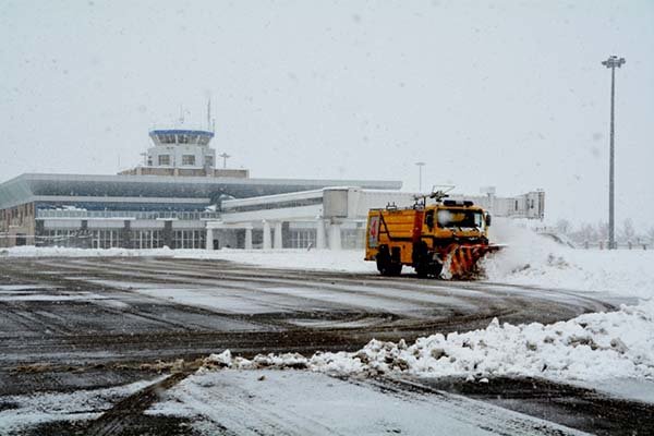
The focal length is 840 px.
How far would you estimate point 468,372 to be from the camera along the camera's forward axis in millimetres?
8914

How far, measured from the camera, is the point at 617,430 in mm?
6527

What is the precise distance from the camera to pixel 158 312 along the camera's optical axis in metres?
15.5

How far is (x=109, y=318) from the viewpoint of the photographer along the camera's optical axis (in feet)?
46.9

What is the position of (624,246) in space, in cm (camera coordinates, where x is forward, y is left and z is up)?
(6888, -2422, -236)

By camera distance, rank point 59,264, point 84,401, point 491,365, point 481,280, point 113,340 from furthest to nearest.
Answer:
point 59,264 > point 481,280 > point 113,340 > point 491,365 > point 84,401

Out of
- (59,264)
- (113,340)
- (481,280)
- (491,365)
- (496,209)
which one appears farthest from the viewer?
(496,209)

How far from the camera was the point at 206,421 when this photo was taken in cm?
663

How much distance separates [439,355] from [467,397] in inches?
74.5

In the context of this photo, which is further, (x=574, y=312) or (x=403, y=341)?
(x=574, y=312)

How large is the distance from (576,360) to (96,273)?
25.8m

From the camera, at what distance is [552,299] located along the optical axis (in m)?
19.1

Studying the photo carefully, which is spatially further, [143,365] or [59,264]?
[59,264]

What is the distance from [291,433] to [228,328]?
6.74 meters

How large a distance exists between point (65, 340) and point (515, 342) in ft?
19.4

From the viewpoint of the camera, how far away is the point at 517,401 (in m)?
7.54

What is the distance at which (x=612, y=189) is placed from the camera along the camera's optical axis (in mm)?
44812

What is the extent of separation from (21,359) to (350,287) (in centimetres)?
1428

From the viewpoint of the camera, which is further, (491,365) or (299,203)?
(299,203)

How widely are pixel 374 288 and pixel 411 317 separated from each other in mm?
8199

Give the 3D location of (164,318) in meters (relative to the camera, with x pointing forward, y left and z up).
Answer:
(14.34, 2.77, -1.71)

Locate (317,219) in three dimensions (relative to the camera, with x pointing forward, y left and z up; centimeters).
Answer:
(6794, 75, -13)

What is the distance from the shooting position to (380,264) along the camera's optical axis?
102 feet
